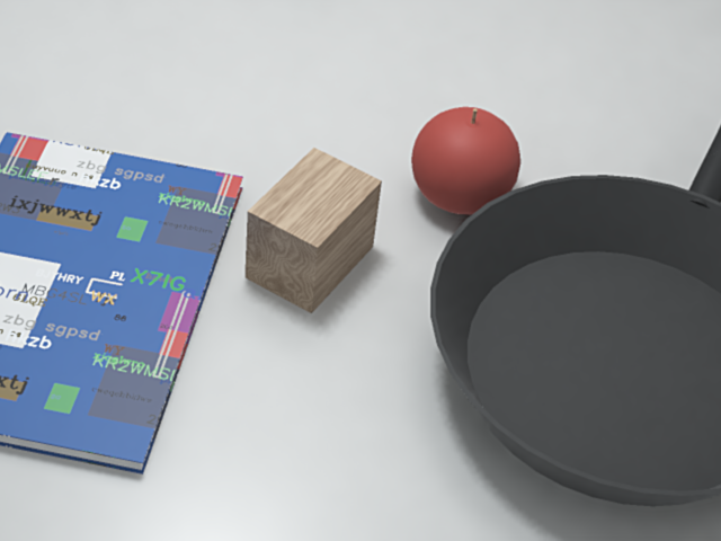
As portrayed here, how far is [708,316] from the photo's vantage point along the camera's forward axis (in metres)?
0.892

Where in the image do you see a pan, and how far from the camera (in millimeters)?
[643,326], 882 millimeters

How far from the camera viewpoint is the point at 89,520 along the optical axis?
76.0 cm

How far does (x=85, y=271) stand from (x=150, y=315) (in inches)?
2.06

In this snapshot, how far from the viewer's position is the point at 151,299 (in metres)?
0.854

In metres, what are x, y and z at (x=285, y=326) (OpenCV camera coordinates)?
(-0.044, 0.033, 0.863)

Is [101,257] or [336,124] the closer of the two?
[101,257]

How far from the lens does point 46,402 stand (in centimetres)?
79.6

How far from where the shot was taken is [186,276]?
2.851ft

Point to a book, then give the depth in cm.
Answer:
[62, 303], 84.6 cm

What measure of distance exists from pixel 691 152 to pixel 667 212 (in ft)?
0.349

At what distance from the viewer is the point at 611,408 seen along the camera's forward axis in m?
0.836

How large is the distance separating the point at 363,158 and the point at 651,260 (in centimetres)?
20.0

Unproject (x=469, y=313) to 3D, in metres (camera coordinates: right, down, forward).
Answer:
(0.065, 0.026, 0.871)

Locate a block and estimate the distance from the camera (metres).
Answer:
[311,229], 0.840 metres

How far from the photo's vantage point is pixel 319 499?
78.1cm

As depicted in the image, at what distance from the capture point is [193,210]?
908 mm

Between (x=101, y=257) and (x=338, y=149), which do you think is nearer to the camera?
(x=101, y=257)

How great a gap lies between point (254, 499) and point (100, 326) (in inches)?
5.58
